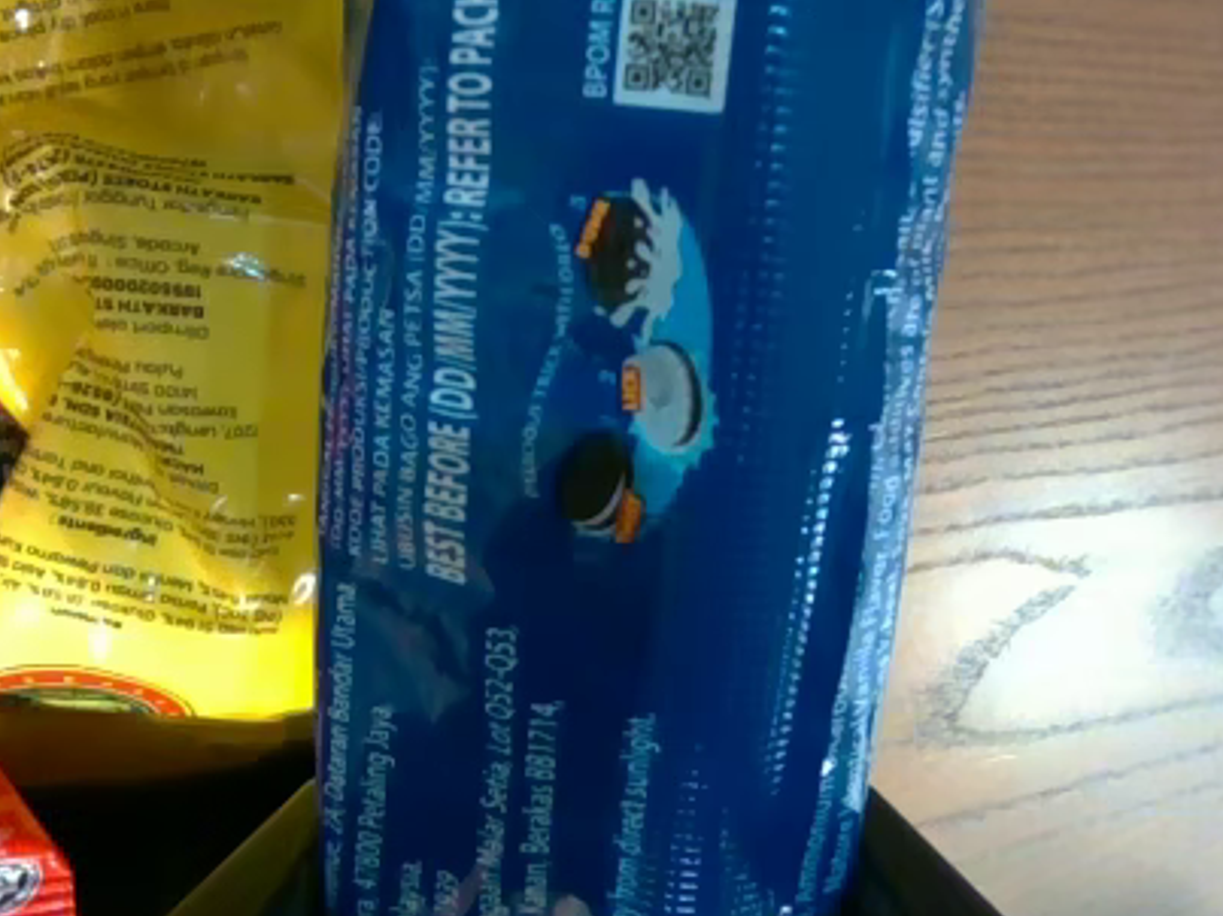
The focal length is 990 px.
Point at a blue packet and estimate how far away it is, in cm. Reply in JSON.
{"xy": [657, 116], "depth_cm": 5.4}
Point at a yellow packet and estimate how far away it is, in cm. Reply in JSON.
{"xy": [92, 198], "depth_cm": 9.8}
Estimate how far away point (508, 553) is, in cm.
6.1
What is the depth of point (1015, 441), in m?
0.233
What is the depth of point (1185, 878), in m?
0.340
